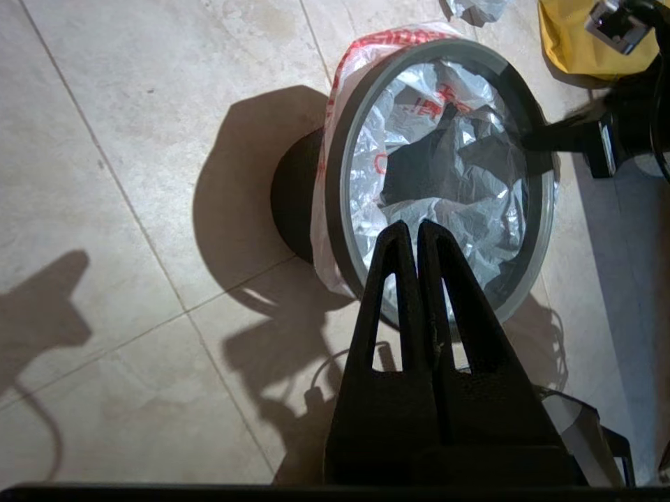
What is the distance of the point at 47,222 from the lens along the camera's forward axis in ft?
1.660

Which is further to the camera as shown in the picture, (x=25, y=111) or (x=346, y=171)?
(x=25, y=111)

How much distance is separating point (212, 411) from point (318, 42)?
52.0 centimetres

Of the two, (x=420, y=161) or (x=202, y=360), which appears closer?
(x=420, y=161)

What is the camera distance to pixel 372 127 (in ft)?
1.134

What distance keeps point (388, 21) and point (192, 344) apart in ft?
1.793

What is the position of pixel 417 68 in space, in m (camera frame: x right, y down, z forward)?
(0.067, -0.150, 0.368)

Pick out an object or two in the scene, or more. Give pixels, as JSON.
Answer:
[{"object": "bin", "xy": [413, 218]}, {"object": "grey hoop", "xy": [336, 160]}]

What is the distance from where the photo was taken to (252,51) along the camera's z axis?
599 millimetres

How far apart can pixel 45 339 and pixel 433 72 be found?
487 millimetres

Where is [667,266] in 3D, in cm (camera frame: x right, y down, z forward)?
(87.6, 4.1, 111.8)

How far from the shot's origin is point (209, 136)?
578 millimetres

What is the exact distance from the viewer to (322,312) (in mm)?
661

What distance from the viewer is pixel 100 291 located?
1.742 feet

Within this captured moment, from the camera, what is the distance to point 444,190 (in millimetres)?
471

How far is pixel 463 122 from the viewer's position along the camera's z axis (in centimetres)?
44.6

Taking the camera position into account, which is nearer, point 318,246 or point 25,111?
point 318,246

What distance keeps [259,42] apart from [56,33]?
0.225 m
